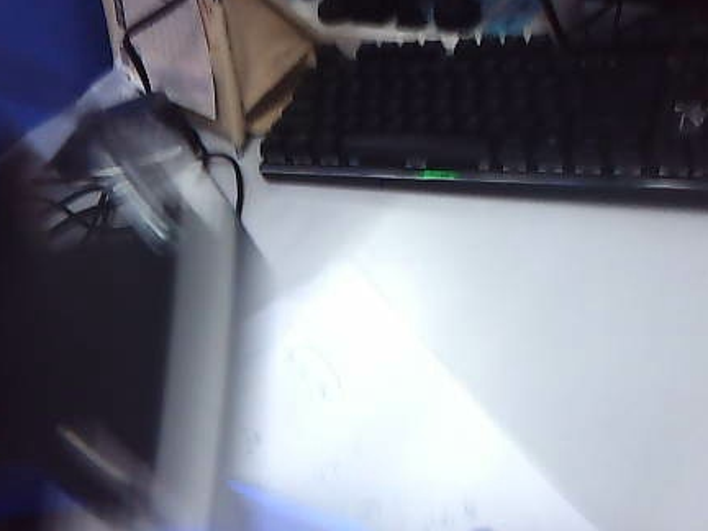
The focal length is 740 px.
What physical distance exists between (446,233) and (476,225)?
0.066 feet

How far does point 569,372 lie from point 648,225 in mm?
118

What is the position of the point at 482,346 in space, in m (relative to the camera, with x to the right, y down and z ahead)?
(0.072, 0.046, 0.414)

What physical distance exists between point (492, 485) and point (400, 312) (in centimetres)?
12.9

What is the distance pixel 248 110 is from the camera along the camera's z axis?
619 millimetres

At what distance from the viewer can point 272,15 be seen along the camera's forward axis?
594 mm

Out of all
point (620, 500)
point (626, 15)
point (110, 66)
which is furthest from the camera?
point (110, 66)

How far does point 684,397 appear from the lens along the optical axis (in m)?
0.357

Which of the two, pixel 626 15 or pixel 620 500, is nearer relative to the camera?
pixel 620 500

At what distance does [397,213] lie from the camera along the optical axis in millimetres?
515

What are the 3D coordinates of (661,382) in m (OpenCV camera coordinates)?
(0.155, 0.059, 0.366)

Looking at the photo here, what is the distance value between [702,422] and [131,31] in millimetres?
516

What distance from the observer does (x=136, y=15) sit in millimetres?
630

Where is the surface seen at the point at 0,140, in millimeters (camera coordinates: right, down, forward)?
(-291, -104, 645)

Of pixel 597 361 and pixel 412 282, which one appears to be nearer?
pixel 597 361

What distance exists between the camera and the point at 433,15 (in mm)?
626

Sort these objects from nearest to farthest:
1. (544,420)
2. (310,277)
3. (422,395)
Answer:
1. (544,420)
2. (422,395)
3. (310,277)

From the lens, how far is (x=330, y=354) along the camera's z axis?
1.451 ft

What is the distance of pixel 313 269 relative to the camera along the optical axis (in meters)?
0.499

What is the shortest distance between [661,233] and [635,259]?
0.086 ft

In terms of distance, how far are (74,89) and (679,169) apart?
1.681 ft

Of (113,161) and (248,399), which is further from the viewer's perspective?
(113,161)

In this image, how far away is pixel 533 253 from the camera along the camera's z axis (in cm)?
45.2
